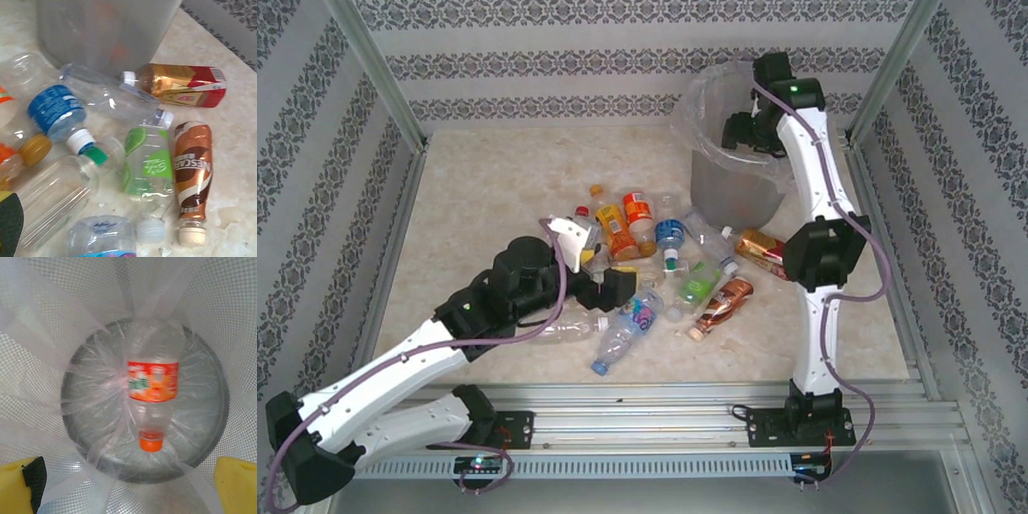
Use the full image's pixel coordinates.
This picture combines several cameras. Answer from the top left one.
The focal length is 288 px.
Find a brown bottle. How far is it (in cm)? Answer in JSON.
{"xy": [193, 170], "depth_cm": 37.5}
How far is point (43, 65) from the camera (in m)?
0.42
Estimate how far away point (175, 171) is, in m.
0.39
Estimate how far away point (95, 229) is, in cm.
28.0
